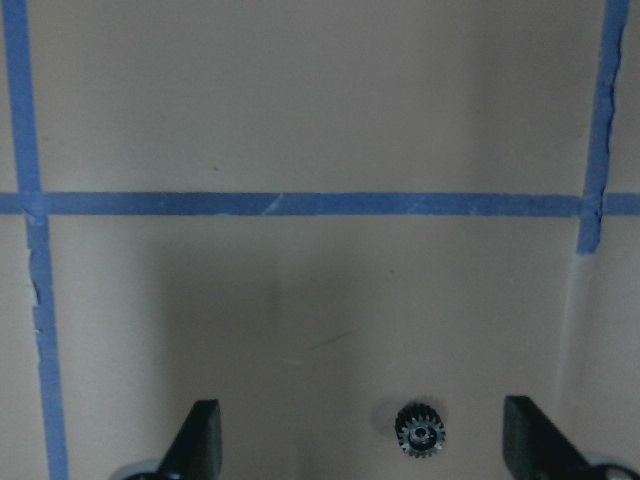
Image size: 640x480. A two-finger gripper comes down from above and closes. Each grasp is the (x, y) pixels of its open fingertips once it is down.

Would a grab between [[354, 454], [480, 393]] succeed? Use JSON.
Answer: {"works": true}

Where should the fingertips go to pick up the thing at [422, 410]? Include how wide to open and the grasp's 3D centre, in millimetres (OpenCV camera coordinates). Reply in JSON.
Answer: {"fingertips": [[374, 444], [463, 414]], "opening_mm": 44, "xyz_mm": [45, 88, 217]}

